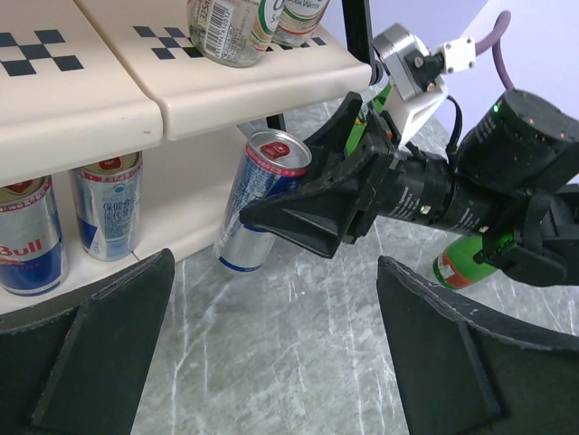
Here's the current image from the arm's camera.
viewer distance to the spot at (488,196) = 28.3 centimeters
camera-nearest of the spot at (379,234) and the spot at (355,132) = The spot at (355,132)
the spot at (328,91) camera range = 31.5 centimeters
less depth (the spot at (241,83) vs the spot at (242,136)) = The spot at (241,83)
sensor-to-spot at (322,264) distance = 48.7 centimeters
